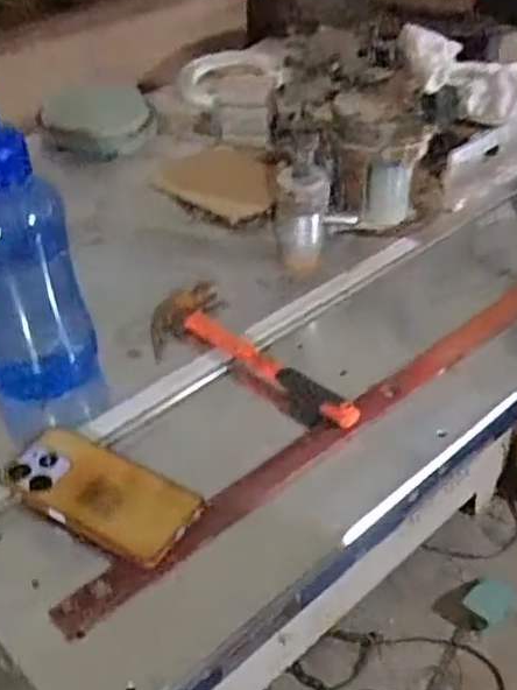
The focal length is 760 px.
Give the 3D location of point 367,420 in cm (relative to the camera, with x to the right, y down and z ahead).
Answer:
(10.1, 7.2, 69.6)

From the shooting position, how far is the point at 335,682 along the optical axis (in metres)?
1.360

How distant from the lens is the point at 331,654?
1.394m

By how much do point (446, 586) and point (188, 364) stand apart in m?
0.943

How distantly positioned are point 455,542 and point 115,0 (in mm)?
1559

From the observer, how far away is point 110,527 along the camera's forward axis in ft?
1.947

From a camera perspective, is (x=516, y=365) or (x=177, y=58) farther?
(x=177, y=58)

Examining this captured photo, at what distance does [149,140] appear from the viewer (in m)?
1.137

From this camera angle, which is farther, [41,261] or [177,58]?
[177,58]

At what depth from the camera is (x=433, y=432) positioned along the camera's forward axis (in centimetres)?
68.5

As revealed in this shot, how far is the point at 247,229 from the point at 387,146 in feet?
0.656

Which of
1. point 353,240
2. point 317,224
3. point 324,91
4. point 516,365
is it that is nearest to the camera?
point 516,365

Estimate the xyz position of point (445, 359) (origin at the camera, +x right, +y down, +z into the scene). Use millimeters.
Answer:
(190, 18, 769)

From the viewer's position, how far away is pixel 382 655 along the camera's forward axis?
1.398 m

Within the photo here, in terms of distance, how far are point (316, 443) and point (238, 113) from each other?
0.686 metres

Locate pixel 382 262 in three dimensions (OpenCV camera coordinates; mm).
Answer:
(146, -93, 907)

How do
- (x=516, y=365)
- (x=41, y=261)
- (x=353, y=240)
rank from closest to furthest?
(x=41, y=261) < (x=516, y=365) < (x=353, y=240)

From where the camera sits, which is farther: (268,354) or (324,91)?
(324,91)

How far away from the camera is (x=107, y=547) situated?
0.582m

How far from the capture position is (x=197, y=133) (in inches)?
46.92

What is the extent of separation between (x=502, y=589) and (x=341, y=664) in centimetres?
37.7

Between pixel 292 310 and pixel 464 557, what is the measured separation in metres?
0.932

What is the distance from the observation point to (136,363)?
0.778 meters
